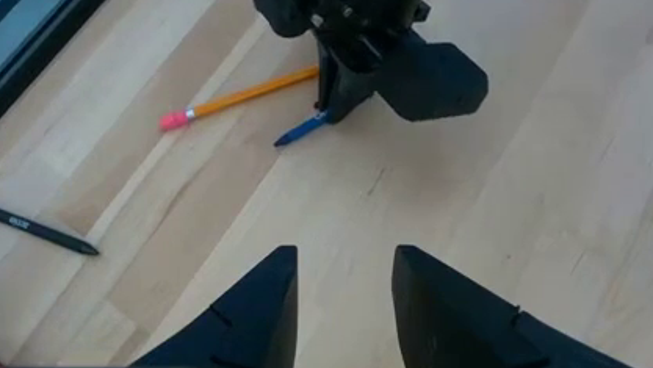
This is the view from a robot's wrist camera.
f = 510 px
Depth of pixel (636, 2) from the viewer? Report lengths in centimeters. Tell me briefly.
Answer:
41.1 centimeters or so.
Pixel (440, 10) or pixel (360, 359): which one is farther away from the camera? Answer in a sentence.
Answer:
Pixel (440, 10) is deeper.
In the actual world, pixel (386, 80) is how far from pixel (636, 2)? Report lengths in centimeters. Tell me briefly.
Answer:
Just about 24.7 centimeters.
